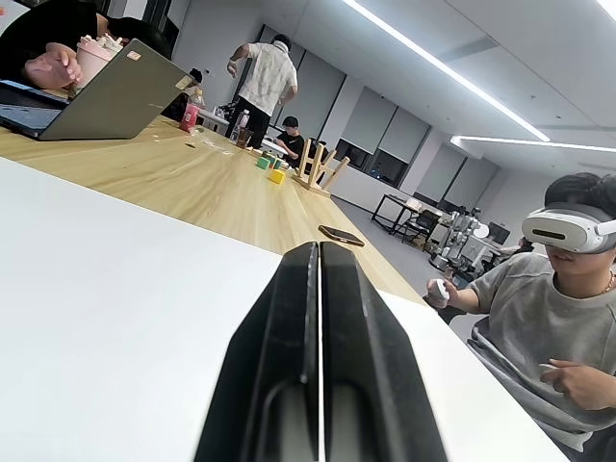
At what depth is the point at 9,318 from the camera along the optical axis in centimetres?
18.2

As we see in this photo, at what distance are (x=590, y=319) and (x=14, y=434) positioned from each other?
1005 millimetres

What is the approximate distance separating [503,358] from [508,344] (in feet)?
0.14

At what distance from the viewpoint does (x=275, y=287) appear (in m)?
0.07

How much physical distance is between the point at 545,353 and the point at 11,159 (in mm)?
1146

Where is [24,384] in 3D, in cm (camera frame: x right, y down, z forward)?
(-15.4, 7.6, 15.4)

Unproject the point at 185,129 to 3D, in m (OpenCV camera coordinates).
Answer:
(-0.623, -0.565, 1.449)

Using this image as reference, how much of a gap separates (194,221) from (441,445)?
483 mm

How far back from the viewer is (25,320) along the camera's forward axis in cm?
18.6

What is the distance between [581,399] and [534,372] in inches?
5.59

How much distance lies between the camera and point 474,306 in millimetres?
952

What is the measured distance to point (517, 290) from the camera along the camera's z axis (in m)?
0.85

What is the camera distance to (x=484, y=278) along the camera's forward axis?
96.7 centimetres

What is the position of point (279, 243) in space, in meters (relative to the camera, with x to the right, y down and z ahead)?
(-0.065, -0.001, 0.600)

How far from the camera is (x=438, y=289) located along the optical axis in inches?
33.99

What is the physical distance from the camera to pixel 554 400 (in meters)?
0.72

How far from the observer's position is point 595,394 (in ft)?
1.96
